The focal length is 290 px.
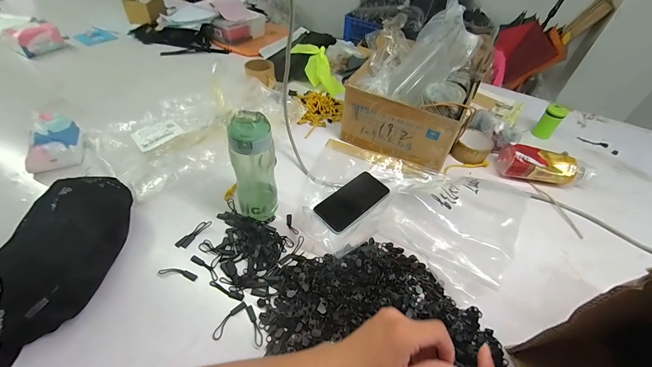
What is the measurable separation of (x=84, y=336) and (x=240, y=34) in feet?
3.354

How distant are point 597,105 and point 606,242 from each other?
1.832m

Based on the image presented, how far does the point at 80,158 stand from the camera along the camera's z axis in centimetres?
62.7

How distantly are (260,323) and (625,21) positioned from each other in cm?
238.0

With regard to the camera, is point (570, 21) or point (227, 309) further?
point (570, 21)

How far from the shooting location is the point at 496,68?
1108 mm

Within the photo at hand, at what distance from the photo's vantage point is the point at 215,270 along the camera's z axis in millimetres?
479

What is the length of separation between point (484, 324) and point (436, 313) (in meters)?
0.077

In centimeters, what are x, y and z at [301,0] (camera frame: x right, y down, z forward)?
(-18.9, -144.2, 229.8)

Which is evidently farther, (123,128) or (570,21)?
(570,21)

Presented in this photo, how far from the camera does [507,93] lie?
1.038m

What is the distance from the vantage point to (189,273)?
1.550 ft

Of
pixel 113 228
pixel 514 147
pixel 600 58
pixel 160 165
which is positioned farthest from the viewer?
pixel 600 58

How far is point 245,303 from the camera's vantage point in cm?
44.4

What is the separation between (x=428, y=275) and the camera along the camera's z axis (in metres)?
0.495

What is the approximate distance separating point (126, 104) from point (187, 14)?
0.427m

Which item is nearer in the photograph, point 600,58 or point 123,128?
point 123,128

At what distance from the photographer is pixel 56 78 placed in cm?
98.4

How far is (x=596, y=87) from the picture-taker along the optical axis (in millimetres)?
1810

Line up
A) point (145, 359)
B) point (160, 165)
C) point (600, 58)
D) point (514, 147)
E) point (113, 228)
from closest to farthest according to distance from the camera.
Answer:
1. point (145, 359)
2. point (113, 228)
3. point (160, 165)
4. point (514, 147)
5. point (600, 58)

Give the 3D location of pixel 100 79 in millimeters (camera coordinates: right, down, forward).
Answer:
(-767, -356, 996)

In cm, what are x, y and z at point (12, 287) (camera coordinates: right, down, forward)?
(-41.3, 13.8, 38.5)

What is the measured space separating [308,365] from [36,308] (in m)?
0.365
